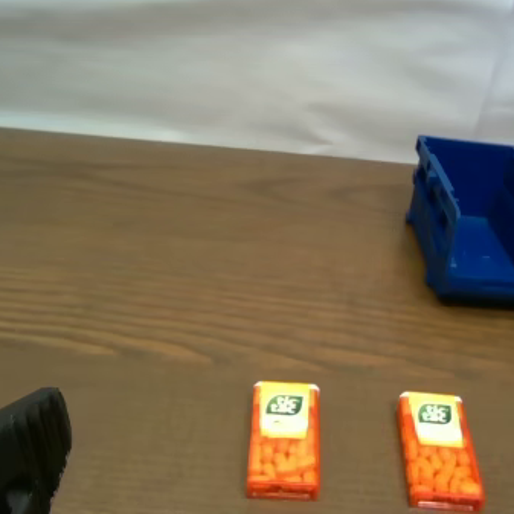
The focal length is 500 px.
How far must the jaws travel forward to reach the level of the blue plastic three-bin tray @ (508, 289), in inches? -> 9.7 in
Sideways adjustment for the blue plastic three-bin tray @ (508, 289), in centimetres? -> 13.9 cm right
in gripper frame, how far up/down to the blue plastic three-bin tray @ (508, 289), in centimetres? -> 11.9 cm down
